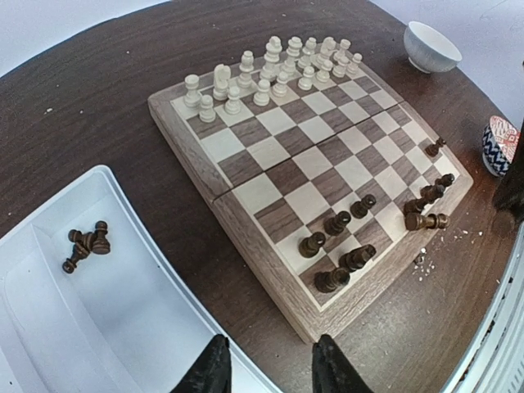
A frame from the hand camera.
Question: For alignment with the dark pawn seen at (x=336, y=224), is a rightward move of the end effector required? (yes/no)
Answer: Yes.

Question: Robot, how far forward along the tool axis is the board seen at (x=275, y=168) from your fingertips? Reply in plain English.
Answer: Along where the gripper points, the separation between its tips and the board seen at (x=275, y=168) is 17.0 centimetres.

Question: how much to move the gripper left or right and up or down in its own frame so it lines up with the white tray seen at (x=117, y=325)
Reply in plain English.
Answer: The alignment correction needed for the white tray seen at (x=117, y=325) in the gripper's frame is 12.3 centimetres to the left and 7.7 centimetres down.

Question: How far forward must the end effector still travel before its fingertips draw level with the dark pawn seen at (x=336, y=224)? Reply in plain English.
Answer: Only counting the approach direction, the dark pawn seen at (x=336, y=224) is forward of the fingertip plane by 12.1 centimetres.

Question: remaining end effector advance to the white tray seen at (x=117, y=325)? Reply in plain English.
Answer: The axial distance from the jaws to the white tray seen at (x=117, y=325) is 6.3 centimetres.

